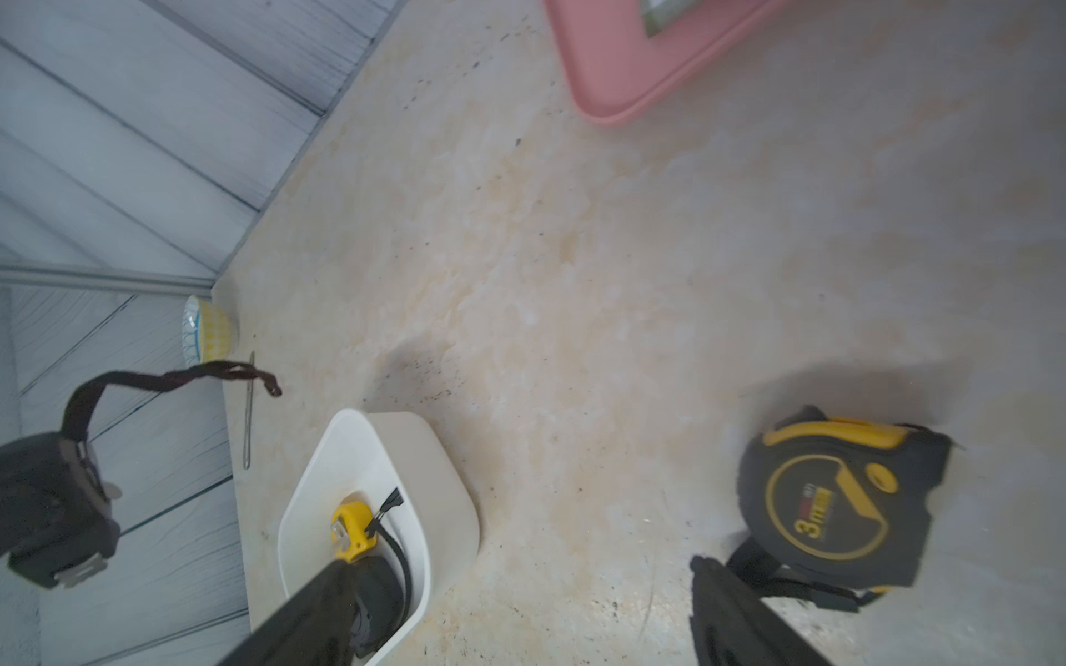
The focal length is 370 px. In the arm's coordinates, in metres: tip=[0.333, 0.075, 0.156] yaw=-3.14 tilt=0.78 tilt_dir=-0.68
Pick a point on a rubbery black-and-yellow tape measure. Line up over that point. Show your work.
Rubbery black-and-yellow tape measure: pixel (841, 506)
Where the gripper would land: (684, 450)
Offset right in the picture ≈ 0.066 m
Offset up in the picture ≈ -0.004 m
Picture right, in the arm's axes = (cos(yaw), sin(yaw)) = (cos(-3.14), sin(-3.14)) = (-1.000, -0.002)
Picture up, in the arm's axes = (-sin(yaw), cos(yaw)) = (0.002, -1.000)
Move = offset right × picture right + offset up × picture up = 0.066 × (-1.000, -0.002) + (-0.004) × (0.002, -1.000) = (-0.066, 0.004) m
Target = tip + move = (0.333, 0.075) + (-0.066, 0.004) = (0.267, 0.079) m
Length of the move = √((-0.066)² + 0.004²) = 0.066 m
Already lined up (within 0.02 m)? 0.066 ≥ 0.02, so no
